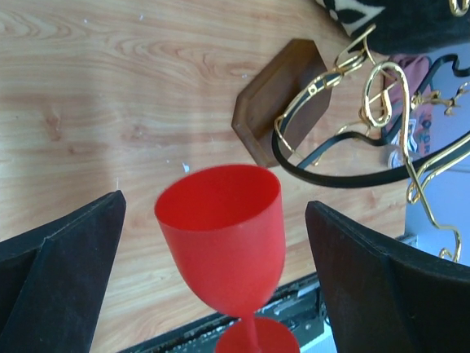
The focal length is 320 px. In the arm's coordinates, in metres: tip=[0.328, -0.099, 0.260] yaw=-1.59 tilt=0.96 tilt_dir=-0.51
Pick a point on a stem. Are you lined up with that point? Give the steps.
Stem: at (248, 320)
Where the gripper would land, going straight down: (91, 162)
Gap right in the picture ≈ 0.063 m
Gap up in the picture ≈ -0.102 m
Picture right, in the arm's axes = (cos(yaw), sin(yaw)) = (cos(-1.59), sin(-1.59)) = (-0.019, -1.000)
Picture up, in the arm's axes = (-sin(yaw), cos(yaw)) = (1.000, -0.019)
Move = gap right · picture right + gap up · picture up = 0.063 · (-0.019, -1.000) + (-0.102) · (1.000, -0.019) = (-0.103, -0.061) m
Target = tip + move = (0.328, -0.099) + (-0.103, -0.061) = (0.225, -0.160) m
Distance to move = √((-0.103)² + (-0.061)²) = 0.120 m
Lined up (within 0.02 m)? 0.120 ≥ 0.02, so no
